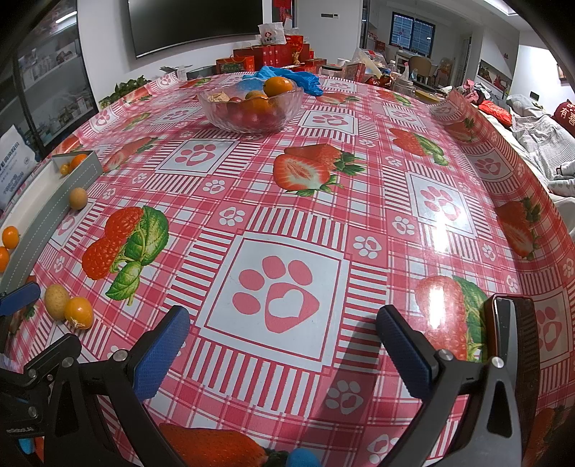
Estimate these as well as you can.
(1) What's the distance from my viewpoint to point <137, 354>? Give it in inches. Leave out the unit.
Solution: 2.5
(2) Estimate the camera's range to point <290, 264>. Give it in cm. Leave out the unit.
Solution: 13.3
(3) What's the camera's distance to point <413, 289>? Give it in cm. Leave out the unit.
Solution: 12.1
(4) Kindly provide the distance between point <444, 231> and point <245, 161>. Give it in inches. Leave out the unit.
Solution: 7.5
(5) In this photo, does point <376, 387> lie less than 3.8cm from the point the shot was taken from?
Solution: No
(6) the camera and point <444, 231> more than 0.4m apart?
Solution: No
